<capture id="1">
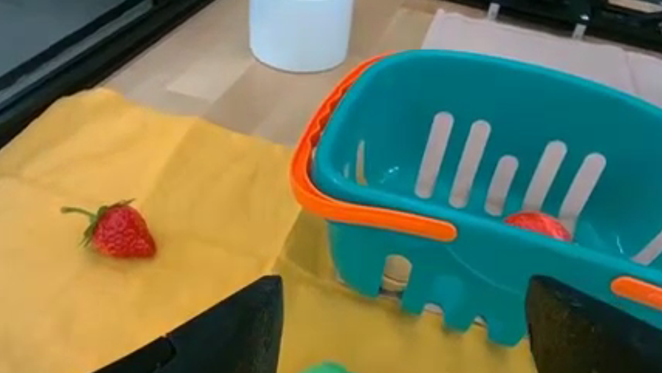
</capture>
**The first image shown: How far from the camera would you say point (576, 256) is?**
Maybe 19.0 centimetres.

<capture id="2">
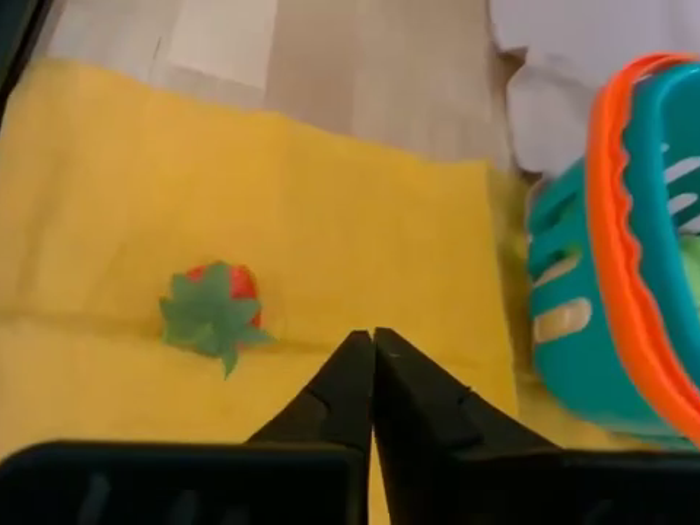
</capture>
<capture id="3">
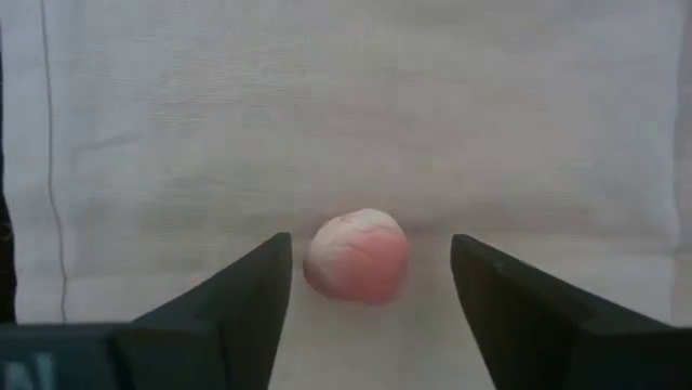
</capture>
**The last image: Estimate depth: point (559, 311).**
I'd say 6.2 centimetres.

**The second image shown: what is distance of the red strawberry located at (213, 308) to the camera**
Estimated at 16.7 centimetres.

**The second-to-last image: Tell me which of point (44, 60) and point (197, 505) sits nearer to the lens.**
Point (197, 505) is the nearer one.

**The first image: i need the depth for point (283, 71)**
47.4 centimetres or so.

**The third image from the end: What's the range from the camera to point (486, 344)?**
Around 26.8 centimetres.

